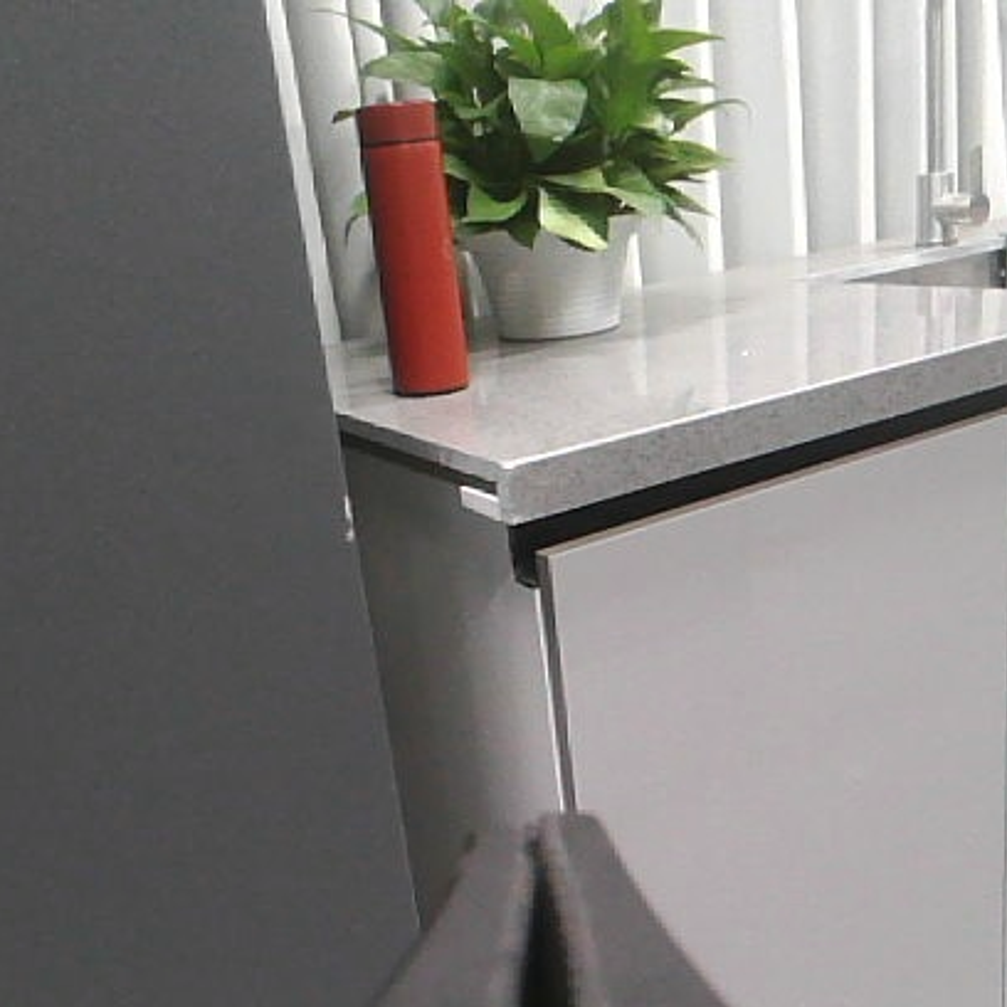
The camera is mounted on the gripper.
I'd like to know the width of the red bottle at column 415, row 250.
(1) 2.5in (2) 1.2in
(1) 2.5in
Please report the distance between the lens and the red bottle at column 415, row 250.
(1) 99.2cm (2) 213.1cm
(1) 99.2cm
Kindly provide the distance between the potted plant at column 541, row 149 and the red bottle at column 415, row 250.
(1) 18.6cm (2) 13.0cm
(1) 18.6cm
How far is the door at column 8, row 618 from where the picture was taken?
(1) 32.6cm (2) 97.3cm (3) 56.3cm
(3) 56.3cm
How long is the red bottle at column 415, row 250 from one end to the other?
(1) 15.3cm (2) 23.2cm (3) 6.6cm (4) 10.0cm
(2) 23.2cm
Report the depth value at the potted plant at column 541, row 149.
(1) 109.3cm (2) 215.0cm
(1) 109.3cm
